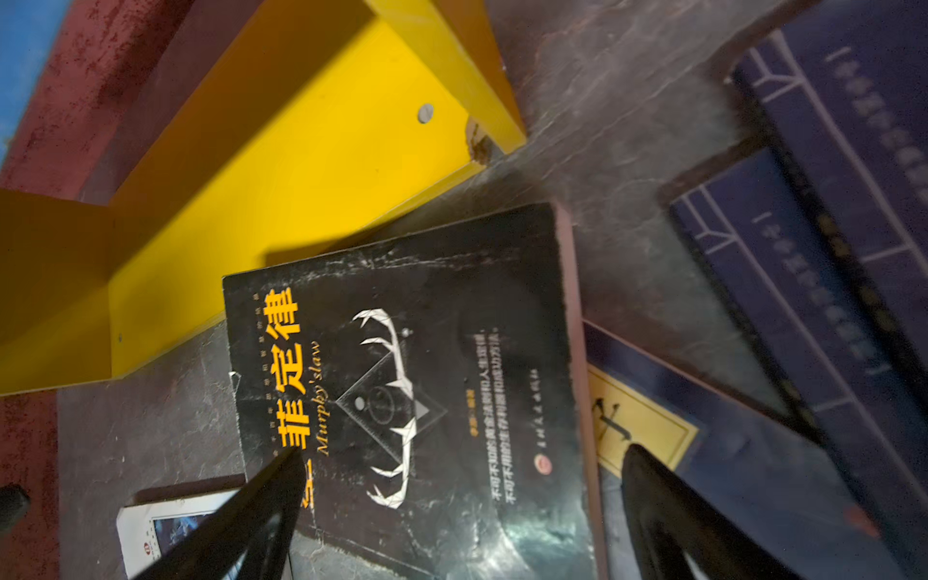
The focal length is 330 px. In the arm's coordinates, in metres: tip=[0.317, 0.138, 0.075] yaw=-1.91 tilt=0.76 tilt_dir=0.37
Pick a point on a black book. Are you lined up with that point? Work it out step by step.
Black book: at (407, 353)
Spot straight below the gripper: (504, 430)
Gap right in the image: about -0.046 m
Gap up in the image: about 0.025 m
Image right, in the arm's axes = (cos(yaw), sin(yaw)) = (cos(-1.91), sin(-1.91)) = (-0.333, -0.943)
Image up, in the arm's axes = (-sin(yaw), cos(yaw)) = (0.943, -0.333)
Move = gap right * image right + gap up * image up = -0.046 * (-0.333, -0.943) + 0.025 * (0.943, -0.333) = (0.039, 0.035) m
Goal = tip + move = (0.317, 0.138) + (0.039, 0.035) = (0.356, 0.173) m
Length of the move = sqrt(0.039^2 + 0.035^2) = 0.052 m
Lined up (within 0.02 m)? 0.052 >= 0.02, so no
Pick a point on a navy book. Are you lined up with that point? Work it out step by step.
Navy book: at (749, 234)
Spot straight below the gripper: (504, 430)
Gap right in the image: about 0.078 m
Gap up in the image: about 0.065 m
Image right, in the arm's axes = (cos(yaw), sin(yaw)) = (cos(-1.91), sin(-1.91)) = (-0.333, -0.943)
Image up, in the arm's axes = (-sin(yaw), cos(yaw)) = (0.943, -0.333)
Move = gap right * image right + gap up * image up = 0.078 * (-0.333, -0.943) + 0.065 * (0.943, -0.333) = (0.035, -0.095) m
Goal = tip + move = (0.317, 0.138) + (0.035, -0.095) = (0.352, 0.043) m
Length of the move = sqrt(0.035^2 + (-0.095)^2) = 0.101 m
Lined up (within 0.02 m)? 0.101 >= 0.02, so no
